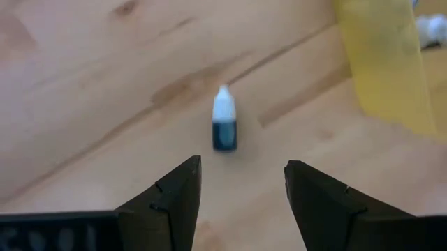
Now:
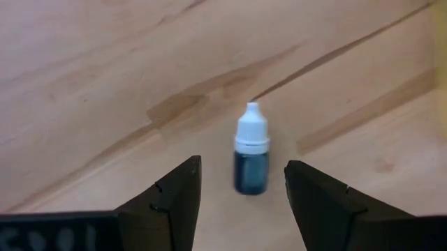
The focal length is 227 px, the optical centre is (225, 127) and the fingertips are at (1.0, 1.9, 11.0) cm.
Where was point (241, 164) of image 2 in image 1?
[218, 130]
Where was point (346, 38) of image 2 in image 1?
[284, 42]
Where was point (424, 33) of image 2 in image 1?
[337, 39]
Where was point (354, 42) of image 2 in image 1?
[289, 46]
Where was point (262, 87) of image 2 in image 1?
[230, 77]
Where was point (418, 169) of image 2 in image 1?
[351, 136]
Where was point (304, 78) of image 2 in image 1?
[258, 71]
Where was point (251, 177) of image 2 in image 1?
[225, 138]
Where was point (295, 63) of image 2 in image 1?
[250, 61]
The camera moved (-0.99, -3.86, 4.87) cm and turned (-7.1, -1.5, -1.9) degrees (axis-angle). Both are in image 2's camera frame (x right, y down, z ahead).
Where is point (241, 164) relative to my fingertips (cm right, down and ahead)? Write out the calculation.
Match in image 1: (218, 130)
Lens distortion: small
Corrected for the turn = (218, 130) rotated by (7.1, 1.5, 1.9) degrees = (224, 102)
Shift in y = 102 - 164 = -62 px
Pixels from centre = 102 - 127 = -25 px
Depth = (focal length * move down - pixels from centre * move ahead) / shift = (227 * (-3.86) - (-25) * 4.87) / (-62) = (-876.22 - (-121.75)) / (-62) = -754.47 / (-62) = 12.2 cm
Right of the camera = (x - centre x) * depth / focal length = (241 - 225) * 12.2 / 227 = 0.9 cm
Down from the camera = (y - centre y) * depth / focal length = (164 - 127) * 12.2 / 227 = 2.0 cm
Offset = (right, down, depth) - fingertips = (0.9, 2.0, 12.2) - (1.0, 1.9, 11.0) = (-0.1, 0.1, 1.2) cm
Between the fingers? maybe
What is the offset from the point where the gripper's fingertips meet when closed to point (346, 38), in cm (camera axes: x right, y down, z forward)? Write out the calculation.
Match in image 1: (284, 42)
Lens distortion: small
Corrected for the turn = (284, 42) rotated by (7.1, 1.5, 1.9) degrees = (297, 10)
Shift in x = 297 - 346 = -49 px
Pixels from centre = 297 - 225 = 72 px
Depth = (focal length * move right - pixels from centre * move ahead) / shift = (227 * (-0.99) - 72 * 4.87) / (-49) = (-224.73 - 350.64) / (-49) = -575.37 / (-49) = 11.7 cm
Right of the camera = (x - centre x) * depth / focal length = (346 - 225) * 11.7 / 227 = 6.2 cm
Down from the camera = (y - centre y) * depth / focal length = (38 - 127) * 11.7 / 227 = -4.6 cm
Offset = (right, down, depth) - fingertips = (6.2, -4.6, 11.7) - (1.0, 1.9, 11.0) = (5.2, -6.5, 0.7) cm
Between the fingers? no
